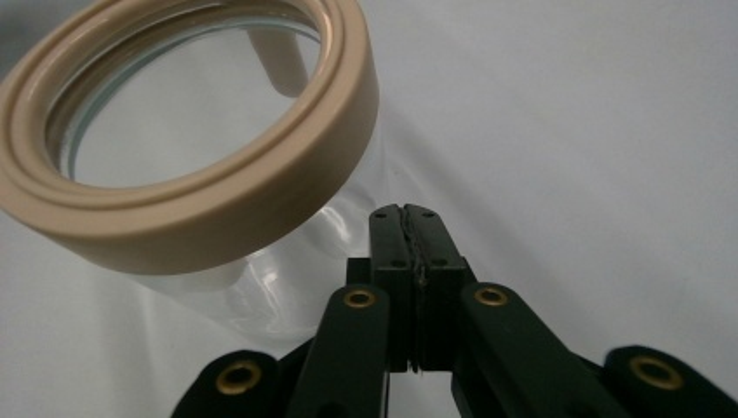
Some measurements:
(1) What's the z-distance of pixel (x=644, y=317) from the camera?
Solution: Roughly 5.0 inches.
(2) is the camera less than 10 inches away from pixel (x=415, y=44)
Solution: Yes.
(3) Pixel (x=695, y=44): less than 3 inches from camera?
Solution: No.
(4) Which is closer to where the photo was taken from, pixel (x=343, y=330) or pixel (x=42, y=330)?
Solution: Pixel (x=343, y=330).
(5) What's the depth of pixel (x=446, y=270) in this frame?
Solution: Roughly 3.0 inches.
